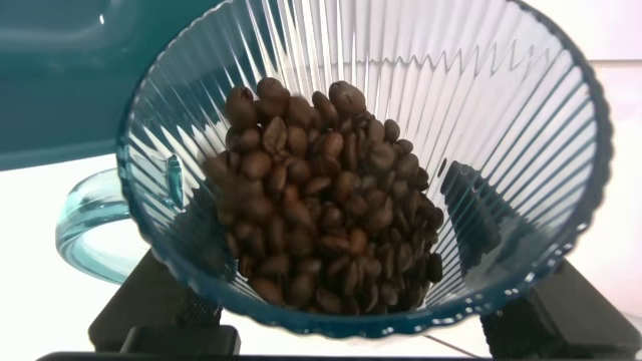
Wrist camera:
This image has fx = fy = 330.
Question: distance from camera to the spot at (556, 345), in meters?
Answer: 0.066

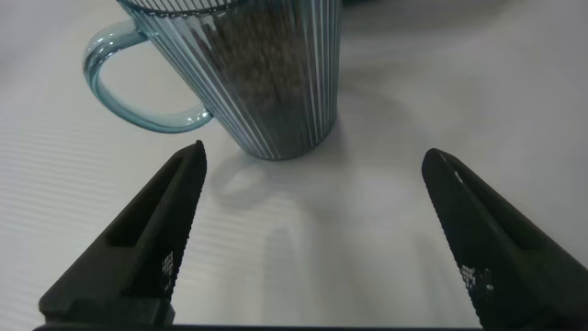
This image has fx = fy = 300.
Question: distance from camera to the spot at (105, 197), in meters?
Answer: 0.195

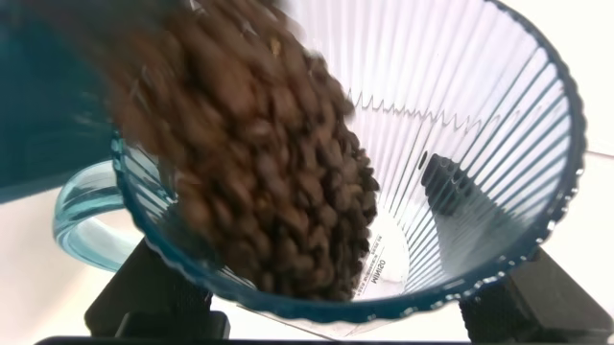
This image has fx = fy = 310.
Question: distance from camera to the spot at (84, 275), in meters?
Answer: 0.234

